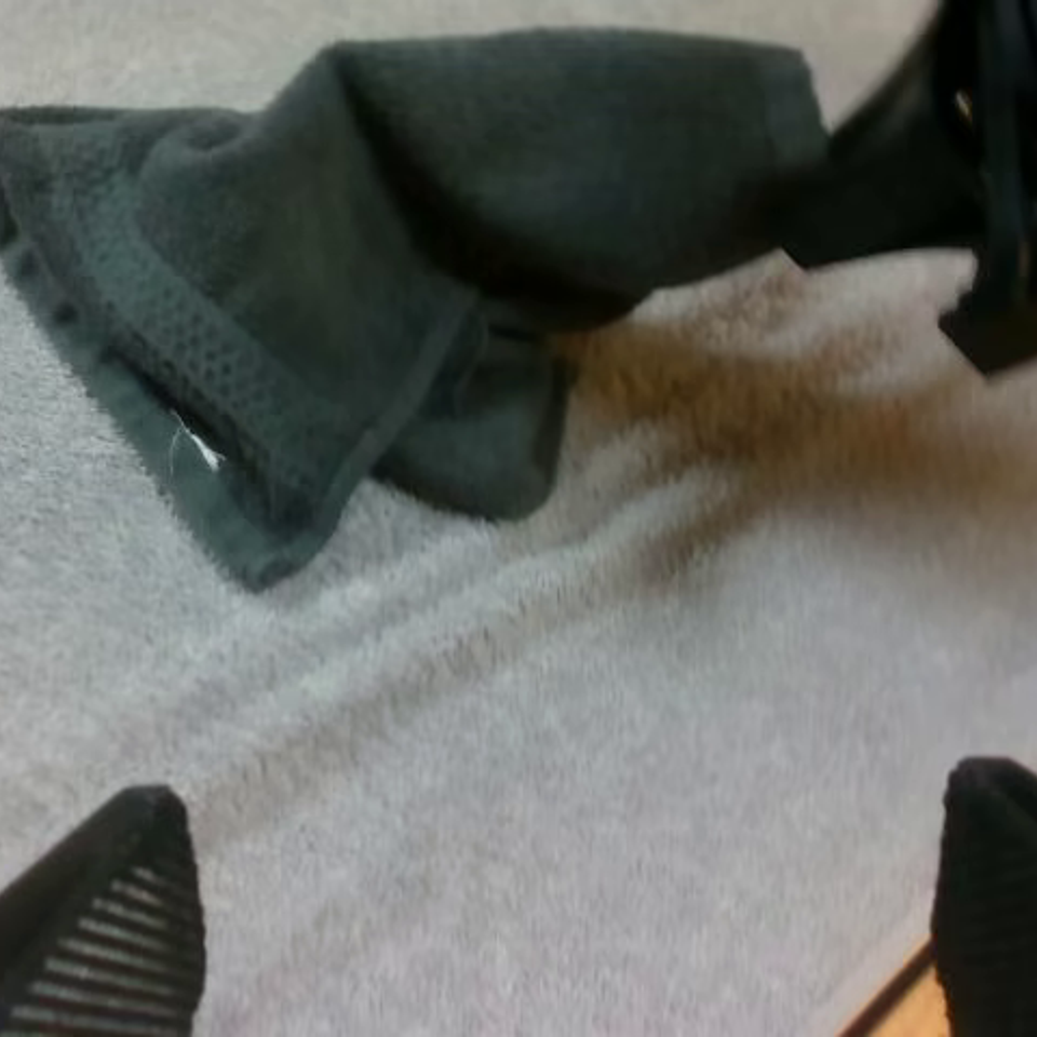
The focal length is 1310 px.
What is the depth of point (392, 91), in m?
0.375
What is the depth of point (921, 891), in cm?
38.7
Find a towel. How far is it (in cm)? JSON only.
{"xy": [338, 271], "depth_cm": 39.2}
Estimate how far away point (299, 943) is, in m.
0.333
